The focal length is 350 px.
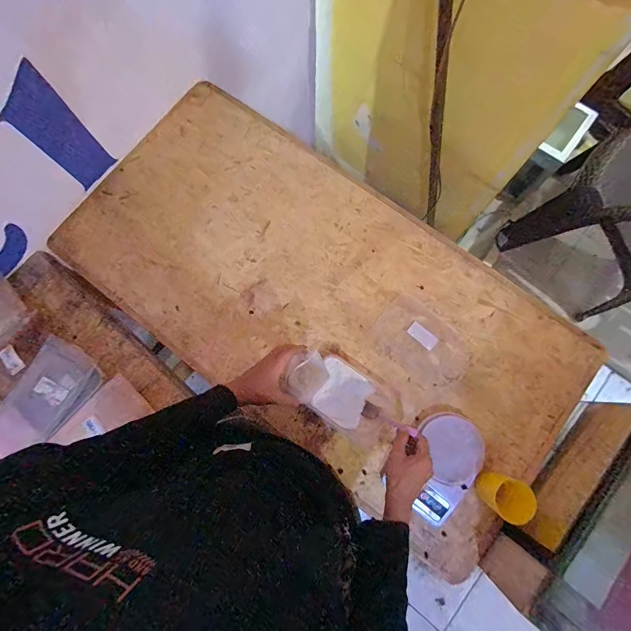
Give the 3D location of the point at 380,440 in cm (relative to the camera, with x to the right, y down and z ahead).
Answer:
(13.1, 25.3, 70.9)

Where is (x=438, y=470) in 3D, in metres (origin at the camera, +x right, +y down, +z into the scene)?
(0.240, 0.303, 0.683)

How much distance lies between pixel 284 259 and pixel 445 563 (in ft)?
2.28

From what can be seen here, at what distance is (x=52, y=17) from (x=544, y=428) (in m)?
1.14

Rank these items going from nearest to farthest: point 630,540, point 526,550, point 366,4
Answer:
point 630,540
point 526,550
point 366,4

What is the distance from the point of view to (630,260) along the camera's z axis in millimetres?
1225

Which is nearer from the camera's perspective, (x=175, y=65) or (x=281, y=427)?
(x=281, y=427)

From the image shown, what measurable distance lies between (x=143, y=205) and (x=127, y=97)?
228 mm

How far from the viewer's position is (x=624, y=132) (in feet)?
3.96

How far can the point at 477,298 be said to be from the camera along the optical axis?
0.78 meters

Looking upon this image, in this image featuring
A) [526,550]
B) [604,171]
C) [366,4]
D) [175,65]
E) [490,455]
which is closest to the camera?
[526,550]

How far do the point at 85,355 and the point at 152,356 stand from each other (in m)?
0.14

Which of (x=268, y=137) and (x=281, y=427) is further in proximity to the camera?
(x=268, y=137)

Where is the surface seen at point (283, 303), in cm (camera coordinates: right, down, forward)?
(-7.0, -2.6, 78.3)

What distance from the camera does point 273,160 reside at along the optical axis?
86.1cm

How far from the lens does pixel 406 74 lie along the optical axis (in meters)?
1.02

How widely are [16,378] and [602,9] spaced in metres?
1.34

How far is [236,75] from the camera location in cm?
93.7

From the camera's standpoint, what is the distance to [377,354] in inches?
29.79

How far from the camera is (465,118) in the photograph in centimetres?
99.3

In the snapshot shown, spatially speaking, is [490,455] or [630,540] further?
[490,455]

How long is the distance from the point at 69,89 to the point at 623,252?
1684 millimetres

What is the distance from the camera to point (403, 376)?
74.7 centimetres
